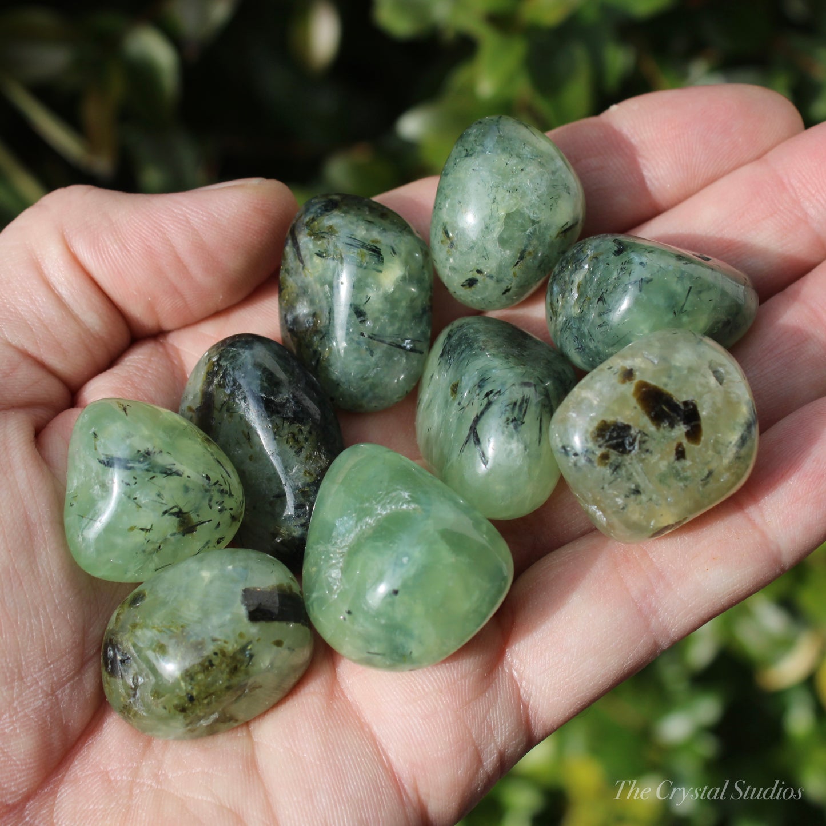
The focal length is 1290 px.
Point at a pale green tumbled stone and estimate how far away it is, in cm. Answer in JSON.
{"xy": [399, 562], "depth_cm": 16.9}
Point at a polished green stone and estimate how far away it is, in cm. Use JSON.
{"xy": [266, 436], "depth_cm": 18.2}
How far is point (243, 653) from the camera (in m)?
0.169
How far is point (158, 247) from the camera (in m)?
0.193
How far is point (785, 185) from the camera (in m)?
0.202
